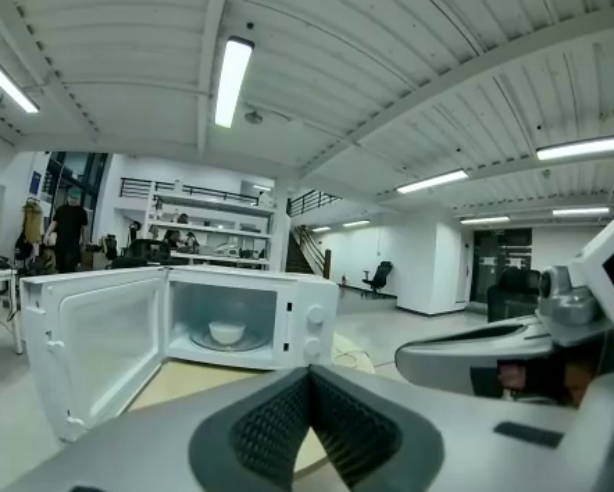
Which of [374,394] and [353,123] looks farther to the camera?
[353,123]

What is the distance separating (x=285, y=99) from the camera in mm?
2204

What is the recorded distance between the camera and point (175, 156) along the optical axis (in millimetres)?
3092

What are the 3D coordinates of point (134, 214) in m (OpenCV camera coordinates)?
(-4.816, -0.951, 4.914)

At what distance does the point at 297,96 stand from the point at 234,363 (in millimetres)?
2624

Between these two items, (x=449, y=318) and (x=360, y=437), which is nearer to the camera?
(x=360, y=437)

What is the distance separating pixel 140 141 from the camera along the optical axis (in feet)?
9.180

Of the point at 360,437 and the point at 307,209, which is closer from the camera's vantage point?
the point at 360,437

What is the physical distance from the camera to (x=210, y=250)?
3.137 m

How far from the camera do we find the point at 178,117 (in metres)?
2.406

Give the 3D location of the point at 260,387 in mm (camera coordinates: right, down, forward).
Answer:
(-20, 59, 77)

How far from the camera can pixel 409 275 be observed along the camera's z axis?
16.414 feet

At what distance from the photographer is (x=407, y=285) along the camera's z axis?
5.013 m

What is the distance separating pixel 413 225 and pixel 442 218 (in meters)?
0.751

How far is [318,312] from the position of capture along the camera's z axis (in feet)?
1.496

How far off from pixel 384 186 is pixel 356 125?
211.7 centimetres

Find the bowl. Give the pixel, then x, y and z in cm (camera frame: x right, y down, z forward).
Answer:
(227, 332), at (-21.8, 23.4, 52.1)

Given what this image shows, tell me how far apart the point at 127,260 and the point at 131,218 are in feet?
17.831
